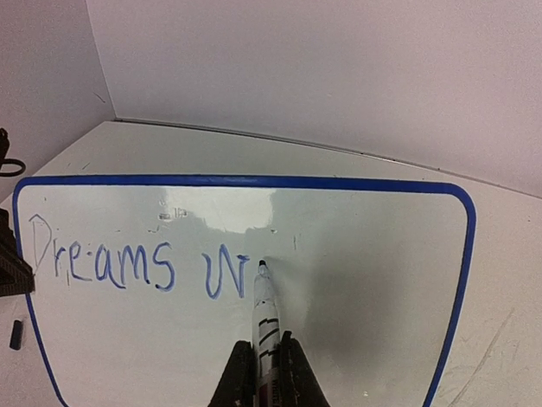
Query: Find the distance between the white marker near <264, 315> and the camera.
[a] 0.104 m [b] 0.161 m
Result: [a]
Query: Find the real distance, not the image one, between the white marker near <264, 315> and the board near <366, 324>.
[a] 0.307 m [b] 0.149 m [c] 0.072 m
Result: [c]
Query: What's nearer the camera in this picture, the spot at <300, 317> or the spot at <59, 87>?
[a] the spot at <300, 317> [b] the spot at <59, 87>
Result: [a]
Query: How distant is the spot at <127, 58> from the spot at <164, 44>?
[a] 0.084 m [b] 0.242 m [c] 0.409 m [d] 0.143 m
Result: [d]
